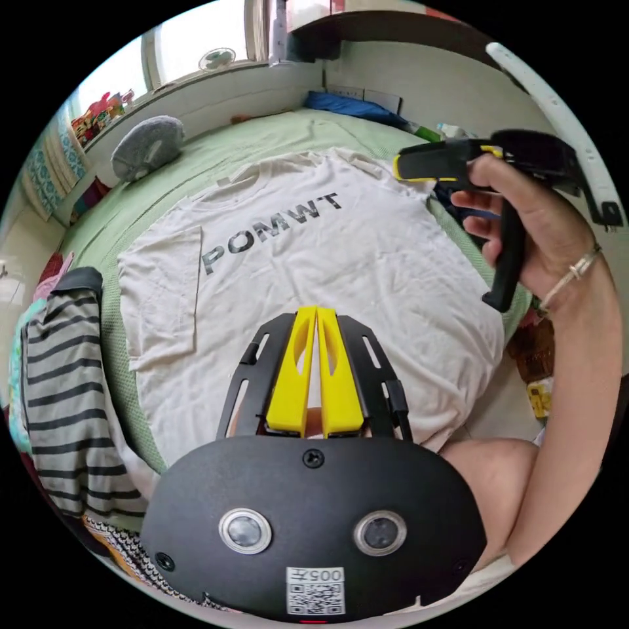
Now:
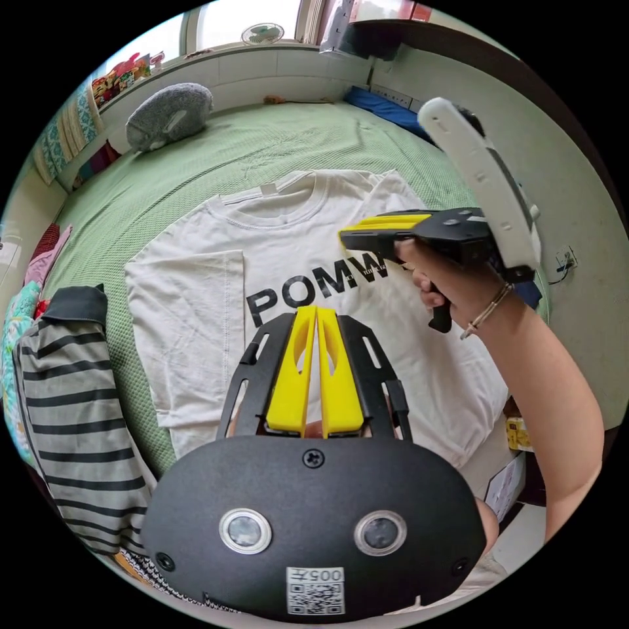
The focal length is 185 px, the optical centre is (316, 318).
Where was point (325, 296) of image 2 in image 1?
[262, 240]
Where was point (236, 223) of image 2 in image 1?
[198, 209]
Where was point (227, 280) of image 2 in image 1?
[189, 247]
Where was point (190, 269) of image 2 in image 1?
[165, 247]
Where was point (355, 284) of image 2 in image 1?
[288, 227]
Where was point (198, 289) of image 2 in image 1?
[168, 259]
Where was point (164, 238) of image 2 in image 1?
[147, 234]
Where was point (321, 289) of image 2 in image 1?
[259, 236]
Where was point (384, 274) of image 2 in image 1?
[316, 215]
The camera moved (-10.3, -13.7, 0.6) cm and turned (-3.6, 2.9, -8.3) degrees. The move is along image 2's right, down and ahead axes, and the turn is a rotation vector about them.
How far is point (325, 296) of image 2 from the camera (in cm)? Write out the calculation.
In image 1: (262, 240)
Lens distortion: too large to triangulate
Depth ≈ 28.5 cm
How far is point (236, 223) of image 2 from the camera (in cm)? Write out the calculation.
In image 1: (198, 209)
Lens distortion: too large to triangulate
Depth ≈ 30.4 cm
